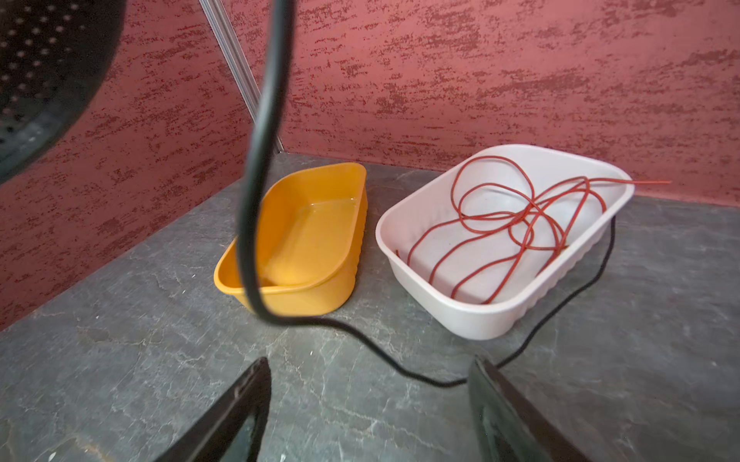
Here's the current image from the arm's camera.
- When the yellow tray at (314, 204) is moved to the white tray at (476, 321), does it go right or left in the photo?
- Right.
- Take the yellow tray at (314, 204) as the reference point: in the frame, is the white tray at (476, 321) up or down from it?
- Down.
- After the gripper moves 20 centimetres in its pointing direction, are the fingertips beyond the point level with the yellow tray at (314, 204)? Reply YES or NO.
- NO.
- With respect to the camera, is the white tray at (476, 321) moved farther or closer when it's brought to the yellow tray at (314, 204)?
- Farther.
